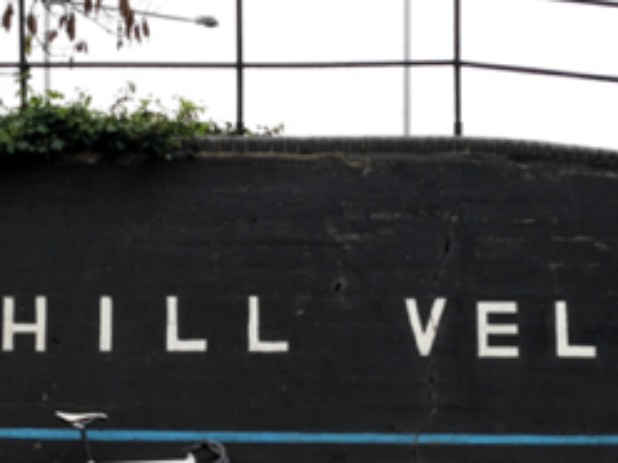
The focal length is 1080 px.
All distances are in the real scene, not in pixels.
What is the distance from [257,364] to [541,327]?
1970mm

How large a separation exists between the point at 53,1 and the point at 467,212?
4.15 metres

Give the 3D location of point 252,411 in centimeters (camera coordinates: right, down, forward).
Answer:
(-38, 123, 731)

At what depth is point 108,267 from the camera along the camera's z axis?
7463mm

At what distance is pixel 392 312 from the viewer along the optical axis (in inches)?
293

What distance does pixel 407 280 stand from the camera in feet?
24.5

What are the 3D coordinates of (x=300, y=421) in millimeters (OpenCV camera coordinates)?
(-60, 1293, 7303)

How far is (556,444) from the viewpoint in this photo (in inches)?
287

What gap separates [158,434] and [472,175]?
9.22ft

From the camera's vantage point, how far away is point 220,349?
24.2 feet

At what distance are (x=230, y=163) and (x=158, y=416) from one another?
1826mm

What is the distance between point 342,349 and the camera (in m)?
7.38

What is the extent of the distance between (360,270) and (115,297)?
67.0 inches

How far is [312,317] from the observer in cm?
742

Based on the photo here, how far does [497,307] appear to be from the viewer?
24.5 ft

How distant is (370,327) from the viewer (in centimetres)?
741

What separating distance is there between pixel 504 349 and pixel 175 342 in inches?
88.9

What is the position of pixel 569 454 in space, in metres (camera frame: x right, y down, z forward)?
(1.75, 1.50, 7.28)
